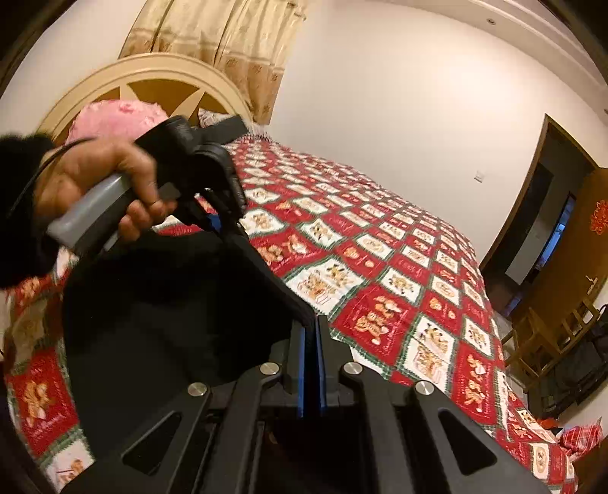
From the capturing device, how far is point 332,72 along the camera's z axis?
69.66 inches

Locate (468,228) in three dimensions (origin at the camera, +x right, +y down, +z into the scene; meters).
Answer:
(1.523, -0.311, 1.795)

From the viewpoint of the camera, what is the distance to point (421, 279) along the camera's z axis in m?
0.46

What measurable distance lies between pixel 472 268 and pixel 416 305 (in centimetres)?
46.3

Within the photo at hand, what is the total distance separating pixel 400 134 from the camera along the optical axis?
178.7 centimetres

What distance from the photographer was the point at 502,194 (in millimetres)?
1522

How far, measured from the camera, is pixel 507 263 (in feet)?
8.88

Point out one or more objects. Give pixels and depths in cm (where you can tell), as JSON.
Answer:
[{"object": "bed", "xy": [380, 266], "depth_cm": 44.6}, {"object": "pants", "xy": [171, 323]}]

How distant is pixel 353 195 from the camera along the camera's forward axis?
845 mm

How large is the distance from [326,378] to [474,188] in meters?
2.31

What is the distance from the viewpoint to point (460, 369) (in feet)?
0.87

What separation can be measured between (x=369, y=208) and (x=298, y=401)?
782 millimetres

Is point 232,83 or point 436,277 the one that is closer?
point 436,277

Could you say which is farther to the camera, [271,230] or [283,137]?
[283,137]

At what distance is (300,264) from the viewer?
0.37 m

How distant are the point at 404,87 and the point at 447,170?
882mm

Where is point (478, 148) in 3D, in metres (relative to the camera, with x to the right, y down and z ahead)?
(1.551, -1.024, 1.497)

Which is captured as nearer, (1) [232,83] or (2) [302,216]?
(2) [302,216]
